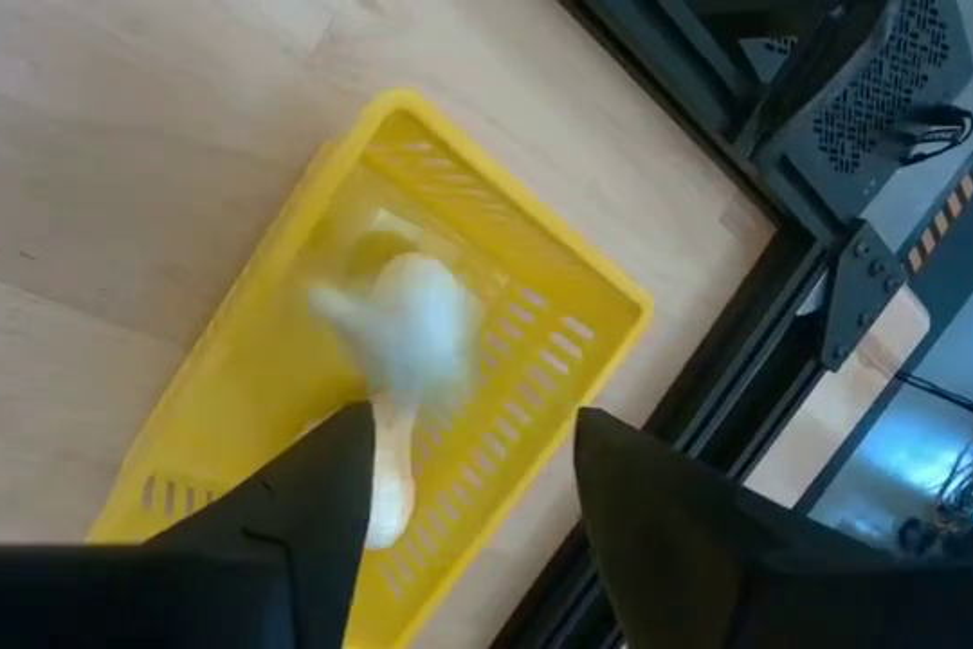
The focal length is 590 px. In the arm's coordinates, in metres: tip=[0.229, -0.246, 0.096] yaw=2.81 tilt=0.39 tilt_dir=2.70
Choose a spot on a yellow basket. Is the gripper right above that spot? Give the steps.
Yellow basket: at (400, 188)
Where the gripper would land: (344, 272)
Offset right in the image ~ 0.019 m
Offset up in the image ~ 0.027 m
Image right, in the arm's axes = (cos(yaw), sin(yaw)) = (cos(2.81), sin(2.81)) = (-0.946, 0.326)
Image up, in the arm's axes = (-sin(yaw), cos(yaw)) = (-0.326, -0.946)
Move = offset right * image right + offset up * image up = 0.019 * (-0.946, 0.326) + 0.027 * (-0.326, -0.946) = (-0.027, -0.019) m
Target = tip + move = (0.229, -0.246) + (-0.027, -0.019) = (0.202, -0.265) m
Distance to move = sqrt((-0.027)**2 + (-0.019)**2) = 0.033 m
Lined up (within 0.02 m)? 0.033 >= 0.02, so no
